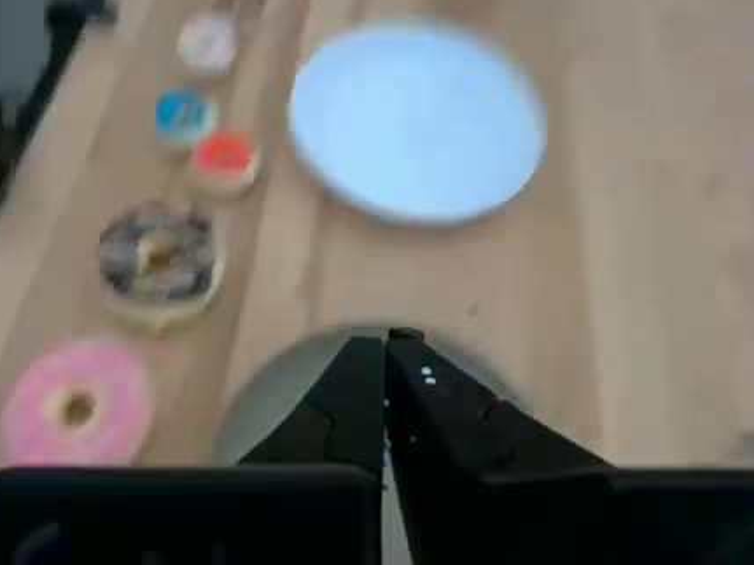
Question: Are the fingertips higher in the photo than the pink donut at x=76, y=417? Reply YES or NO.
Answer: YES.

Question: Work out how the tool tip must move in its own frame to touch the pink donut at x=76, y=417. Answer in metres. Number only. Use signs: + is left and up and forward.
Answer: [+0.151, -0.141, +0.166]

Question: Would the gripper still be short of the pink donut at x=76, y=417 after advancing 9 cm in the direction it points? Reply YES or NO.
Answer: YES.

